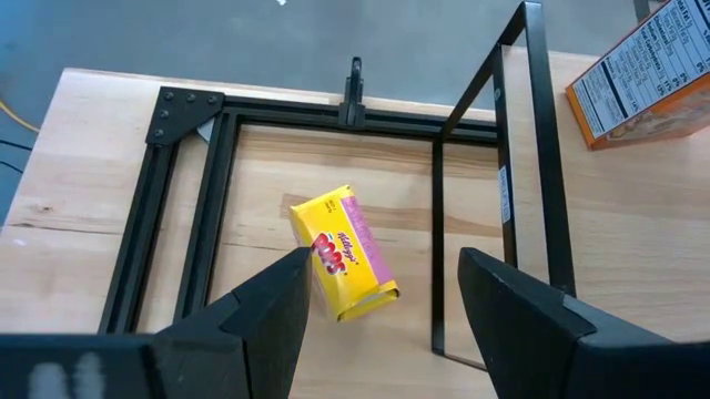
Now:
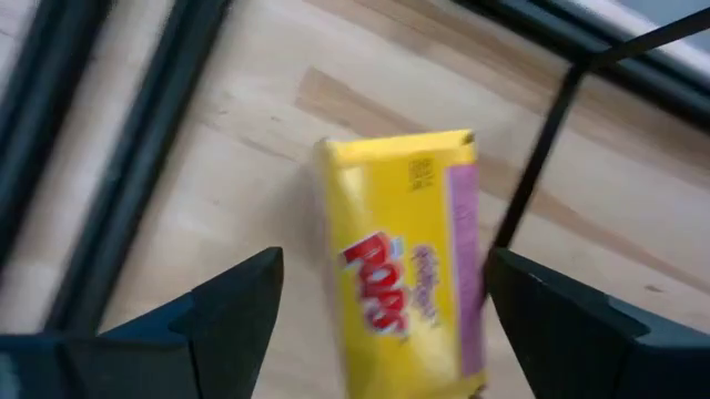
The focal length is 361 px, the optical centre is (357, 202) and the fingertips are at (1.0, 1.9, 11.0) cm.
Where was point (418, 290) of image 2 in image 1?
[344, 251]
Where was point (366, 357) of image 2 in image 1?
[335, 289]
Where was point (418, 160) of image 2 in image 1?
[327, 201]
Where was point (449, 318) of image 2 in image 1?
[363, 259]
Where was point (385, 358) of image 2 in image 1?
[341, 286]
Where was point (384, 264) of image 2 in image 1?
[327, 245]
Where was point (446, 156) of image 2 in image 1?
[338, 196]
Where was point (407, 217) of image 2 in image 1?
[330, 223]
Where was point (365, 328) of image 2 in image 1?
[329, 274]
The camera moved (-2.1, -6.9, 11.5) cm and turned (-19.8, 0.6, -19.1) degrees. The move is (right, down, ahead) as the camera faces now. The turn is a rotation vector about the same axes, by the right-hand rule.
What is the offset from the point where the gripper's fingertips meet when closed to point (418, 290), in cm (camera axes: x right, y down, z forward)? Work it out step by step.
Match in image 1: (344, 251)
Lens distortion: small
With the camera's turn undone = (344, 251) rotated by (19.8, -0.6, 19.1) degrees = (345, 119)
Parallax in y = 119 − 290 = -171 px
Pixels from centre = 119 − 202 = -83 px
Depth = (focal length × move down − pixels from centre × move ahead) ÷ parallax = (361 × (-6.9) − (-83) × 11.5) ÷ (-171) = (-2490.9 − (-954.5)) ÷ (-171) = -1536.4 ÷ (-171) = 9.0 cm
Right of the camera = (x − centre x) × depth ÷ focal length = (418 − 357) × 9.0 ÷ 361 = 1.5 cm
Down from the camera = (y − centre y) × depth ÷ focal length = (290 − 202) × 9.0 ÷ 361 = 2.2 cm
Offset = (right, down, depth) − fingertips = (1.5, 2.2, 9.0) − (1.0, 1.9, 11.0) = (0.5, 0.3, -2.0) cm
Between the fingers? yes
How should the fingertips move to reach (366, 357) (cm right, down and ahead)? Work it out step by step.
Match in image 1: (335, 289)
Lens distortion: small
With the camera's turn undone = (335, 289) rotated by (19.8, -0.6, 19.1) degrees = (325, 152)
Parallax in y = 152 − 357 = -205 px
Pixels from centre = 152 − 202 = -50 px
Depth = (focal length × move down − pixels from centre × move ahead) ÷ parallax = (361 × (-6.9) − (-50) × 11.5) ÷ (-205) = (-2490.9 − (-575)) ÷ (-205) = -1915.9 ÷ (-205) = 9.3 cm
Right of the camera = (x − centre x) × depth ÷ focal length = (366 − 357) × 9.3 ÷ 361 = 0.2 cm
Down from the camera = (y − centre y) × depth ÷ focal length = (357 − 202) × 9.3 ÷ 361 = 4.0 cm
Offset = (right, down, depth) − fingertips = (0.2, 4.0, 9.3) − (1.0, 1.9, 11.0) = (-0.8, 2.1, -1.7) cm
Between the fingers? maybe
